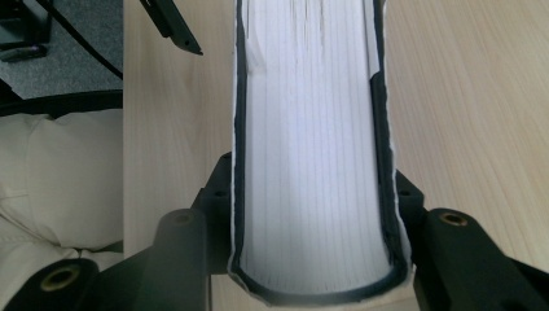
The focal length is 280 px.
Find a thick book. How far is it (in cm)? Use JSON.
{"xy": [321, 248], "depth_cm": 7.4}
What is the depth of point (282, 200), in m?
0.077
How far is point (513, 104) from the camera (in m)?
0.301
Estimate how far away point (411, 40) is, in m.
0.321
